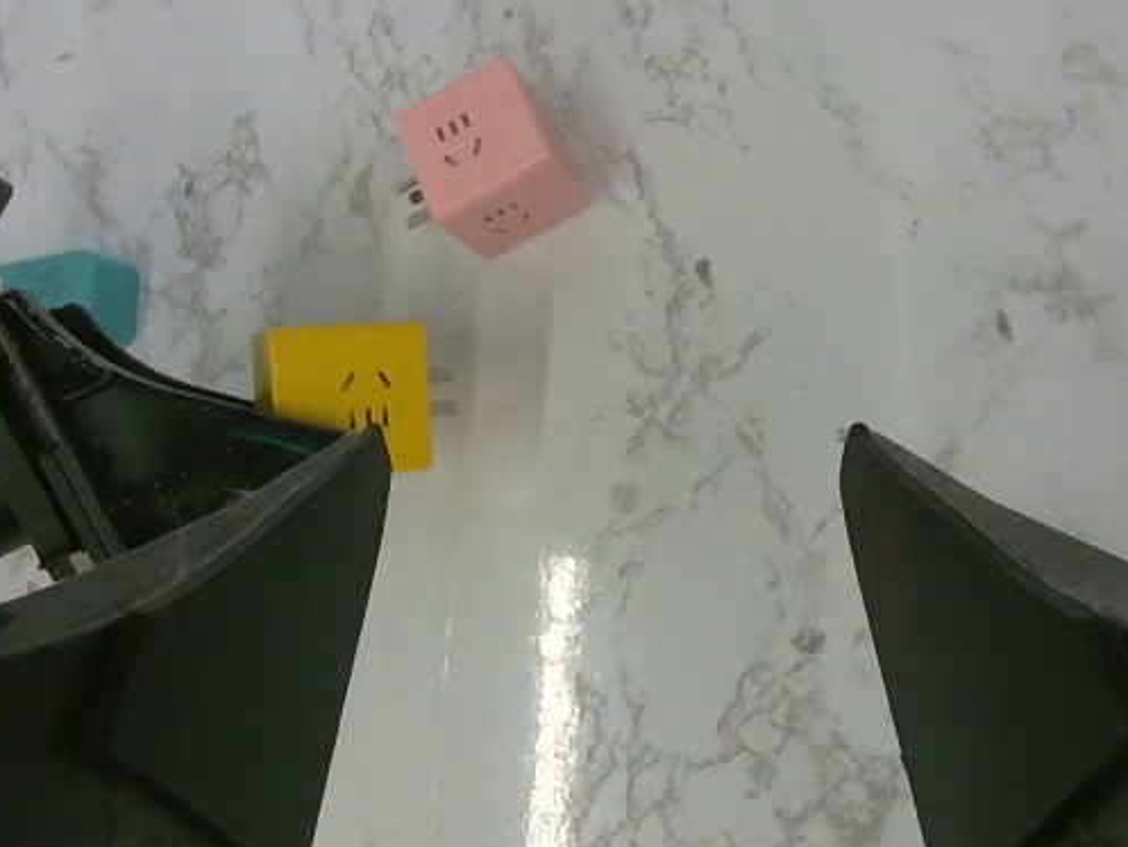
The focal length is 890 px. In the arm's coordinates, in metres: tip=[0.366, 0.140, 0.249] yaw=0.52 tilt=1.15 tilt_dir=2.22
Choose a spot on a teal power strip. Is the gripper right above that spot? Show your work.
Teal power strip: pixel (89, 280)
Where the gripper would land: (770, 525)
Offset right in the image ~ -0.342 m
Offset up in the image ~ 0.128 m
Image right, in the arm's axes = (cos(yaw), sin(yaw)) = (cos(0.52), sin(0.52)) = (0.868, 0.497)
Image up, in the arm's axes = (-sin(yaw), cos(yaw)) = (-0.497, 0.868)
Move = offset right * image right + offset up * image up = -0.342 * (0.868, 0.497) + 0.128 * (-0.497, 0.868) = (-0.360, -0.059) m
Target = tip + move = (0.366, 0.140) + (-0.360, -0.059) = (0.006, 0.081) m
Length of the move = sqrt((-0.360)**2 + (-0.059)**2) = 0.365 m
Lined up (within 0.02 m)? 0.365 >= 0.02, so no
